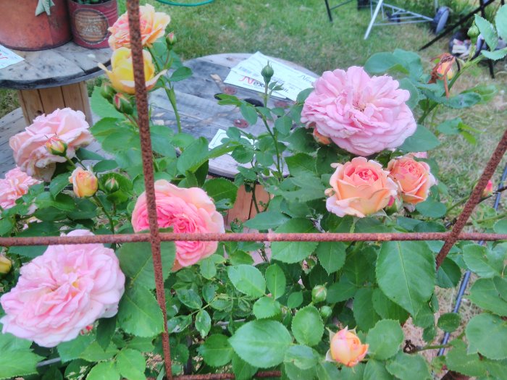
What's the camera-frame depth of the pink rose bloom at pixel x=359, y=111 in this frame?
The depth is 55.7 centimetres.
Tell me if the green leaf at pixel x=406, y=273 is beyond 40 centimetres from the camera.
yes
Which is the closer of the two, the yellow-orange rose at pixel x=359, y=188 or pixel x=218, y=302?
That's the yellow-orange rose at pixel x=359, y=188.
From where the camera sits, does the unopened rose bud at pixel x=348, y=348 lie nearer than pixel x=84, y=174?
yes
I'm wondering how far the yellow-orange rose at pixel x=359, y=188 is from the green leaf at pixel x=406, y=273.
Around 8.5 centimetres, point to point.
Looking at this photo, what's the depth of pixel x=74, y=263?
It's roughly 48.7 centimetres from the lens.
